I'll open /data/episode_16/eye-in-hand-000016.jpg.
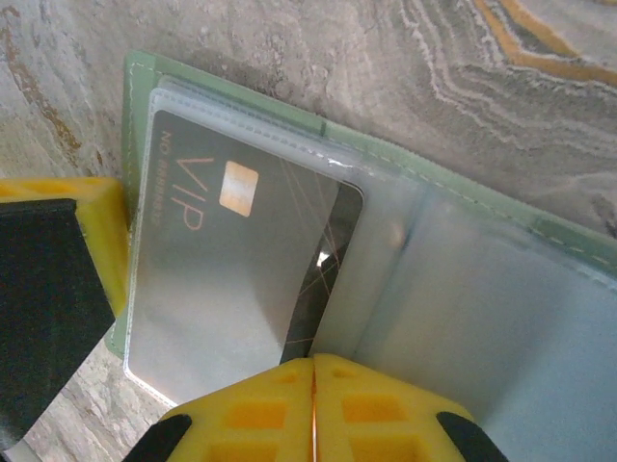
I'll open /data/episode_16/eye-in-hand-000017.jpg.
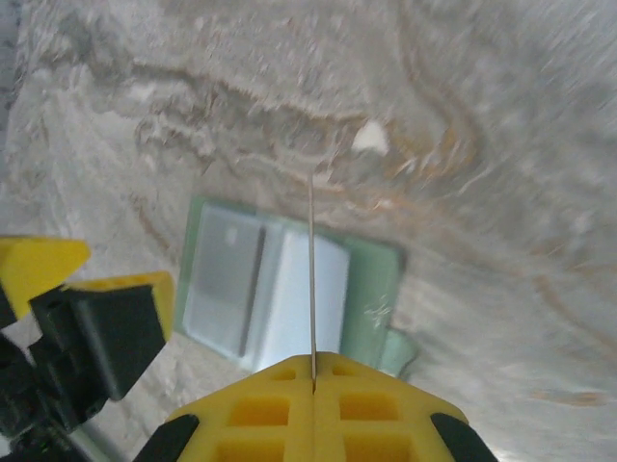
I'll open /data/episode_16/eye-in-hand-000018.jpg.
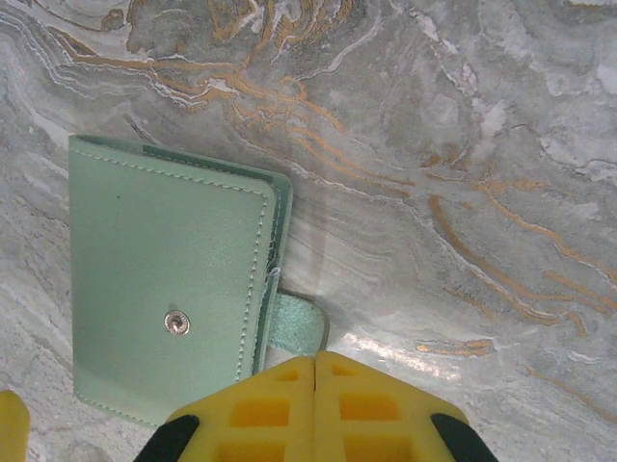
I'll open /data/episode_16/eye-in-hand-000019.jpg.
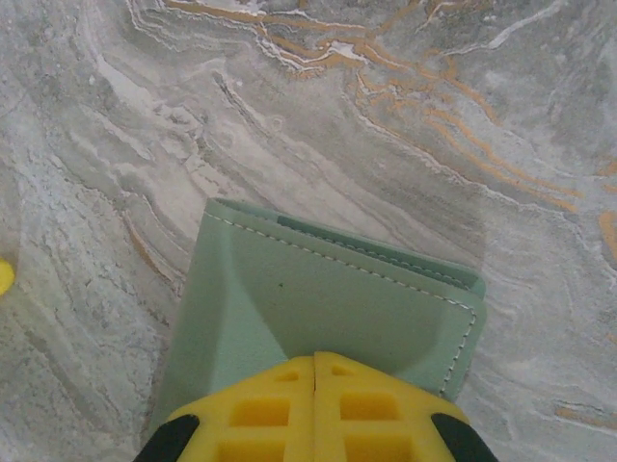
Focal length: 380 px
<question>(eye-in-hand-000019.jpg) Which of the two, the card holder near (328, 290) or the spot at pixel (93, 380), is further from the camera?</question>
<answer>The spot at pixel (93, 380) is deeper.</answer>
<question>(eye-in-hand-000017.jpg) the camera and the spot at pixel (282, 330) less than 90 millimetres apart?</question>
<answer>No.</answer>
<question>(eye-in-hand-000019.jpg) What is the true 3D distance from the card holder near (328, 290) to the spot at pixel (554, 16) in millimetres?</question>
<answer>It's about 86 millimetres.</answer>
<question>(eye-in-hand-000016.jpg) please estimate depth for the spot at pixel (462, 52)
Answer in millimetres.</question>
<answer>About 67 millimetres.</answer>
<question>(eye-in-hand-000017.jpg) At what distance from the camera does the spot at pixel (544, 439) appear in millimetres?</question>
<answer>Looks like 157 millimetres.</answer>
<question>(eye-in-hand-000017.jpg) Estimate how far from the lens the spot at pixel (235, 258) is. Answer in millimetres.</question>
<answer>244 millimetres, roughly.</answer>
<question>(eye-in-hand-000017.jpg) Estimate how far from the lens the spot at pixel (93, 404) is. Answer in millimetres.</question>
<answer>Roughly 175 millimetres from the viewpoint.</answer>
